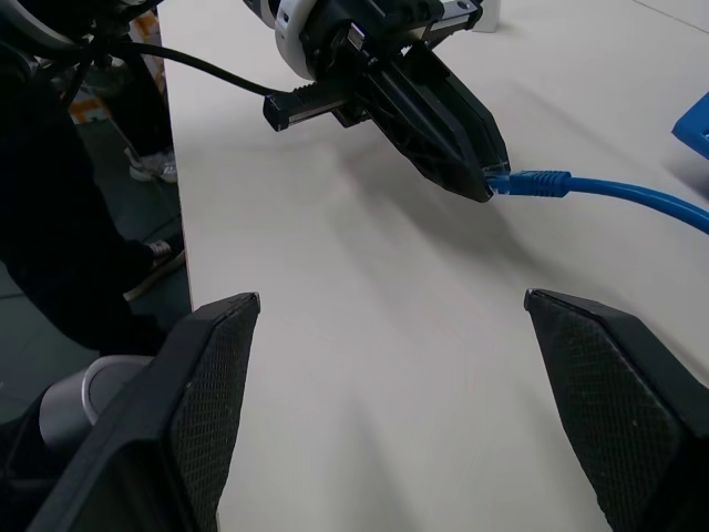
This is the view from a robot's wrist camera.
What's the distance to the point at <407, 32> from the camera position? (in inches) 7.0
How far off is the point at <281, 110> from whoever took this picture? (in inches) 7.1
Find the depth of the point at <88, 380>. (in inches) 14.5
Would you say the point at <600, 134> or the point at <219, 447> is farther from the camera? point at <600, 134>
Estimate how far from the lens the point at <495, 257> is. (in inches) 8.6
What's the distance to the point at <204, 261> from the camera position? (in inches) 10.0
